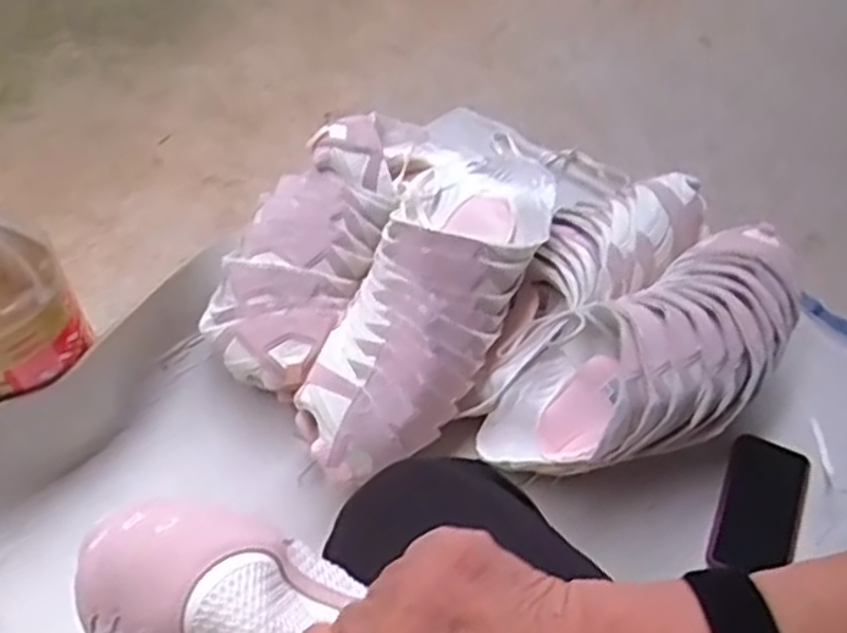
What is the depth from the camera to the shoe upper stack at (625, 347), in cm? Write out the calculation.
Opposite edges: (477, 453), (798, 289)
Actual size parallel to the image plane ≈ 37.8 cm
Size in pixels = √((798 − 477)² + (453 − 289)²) = 360 px
Focal length ≈ 800 px
Depth = focal length × actual size ÷ size in pixels = 800 × 37.8 ÷ 360 = 84.0 cm
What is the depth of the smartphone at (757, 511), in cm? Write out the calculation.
Opposite edges: (773, 442), (746, 571)
Actual size parallel to the image plane ≈ 14.6 cm
Size in pixels = √((773 − 746)² + (571 − 442)²) = 132 px
Depth = focal length × actual size ÷ size in pixels = 800 × 14.6 ÷ 132 = 88.5 cm
